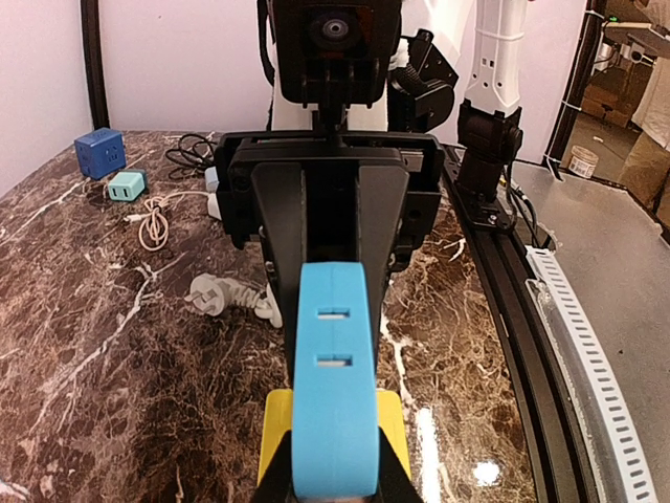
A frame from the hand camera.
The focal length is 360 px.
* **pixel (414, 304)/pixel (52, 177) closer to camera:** Pixel (414, 304).
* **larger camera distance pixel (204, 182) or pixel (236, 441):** Pixel (204, 182).
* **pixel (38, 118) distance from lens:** 0.500 meters.
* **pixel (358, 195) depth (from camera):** 0.126 meters.
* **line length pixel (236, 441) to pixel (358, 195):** 0.180 meters.
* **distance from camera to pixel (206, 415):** 0.220 meters.
